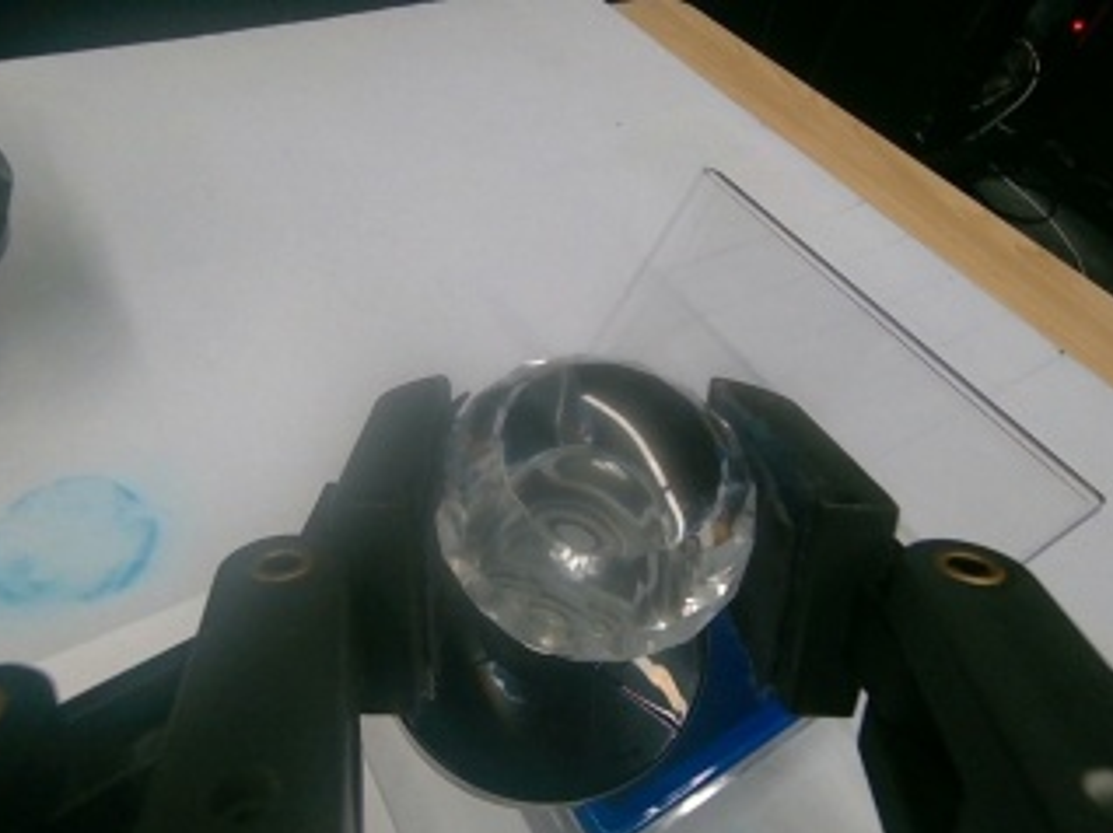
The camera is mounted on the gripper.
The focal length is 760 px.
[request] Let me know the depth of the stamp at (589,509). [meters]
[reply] Roughly 0.087 m.
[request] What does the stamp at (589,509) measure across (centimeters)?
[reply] Roughly 3.6 cm.
